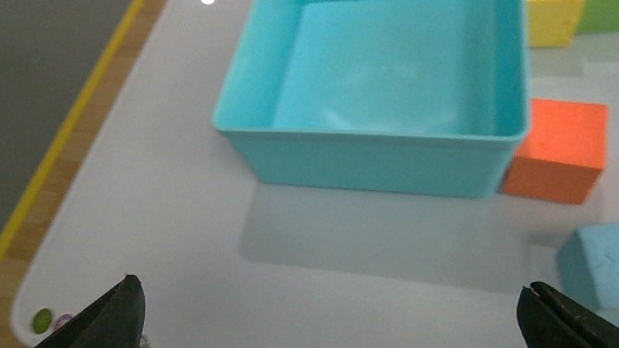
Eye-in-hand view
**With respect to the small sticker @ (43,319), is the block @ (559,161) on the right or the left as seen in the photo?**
right

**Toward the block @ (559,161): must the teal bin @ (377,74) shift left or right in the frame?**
right

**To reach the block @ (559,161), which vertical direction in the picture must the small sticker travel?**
up

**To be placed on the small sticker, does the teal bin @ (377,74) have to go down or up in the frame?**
down

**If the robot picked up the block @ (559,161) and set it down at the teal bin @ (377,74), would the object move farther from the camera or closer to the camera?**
farther

